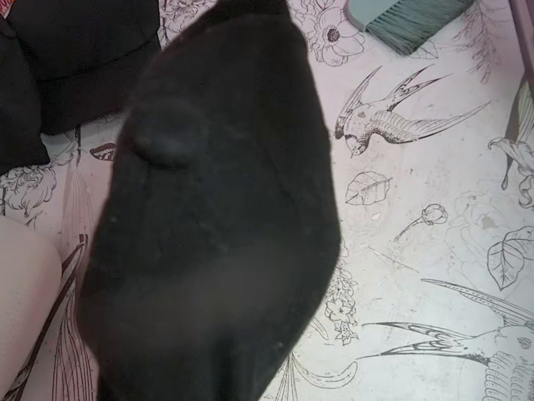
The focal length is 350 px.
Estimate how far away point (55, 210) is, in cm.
37.4
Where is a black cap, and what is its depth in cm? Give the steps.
Pixel: (84, 13)
Edge pixels: (27, 60), (159, 20)
Span in pixels = sqrt((159 - 27)**2 + (60 - 20)**2) = 138 px
Actual span ~ 16.1 cm
Distance from the camera = focal length * actual span / span in pixels = 350 * 16.1 / 138 = 40.8 cm
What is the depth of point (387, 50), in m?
0.403
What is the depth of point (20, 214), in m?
0.379
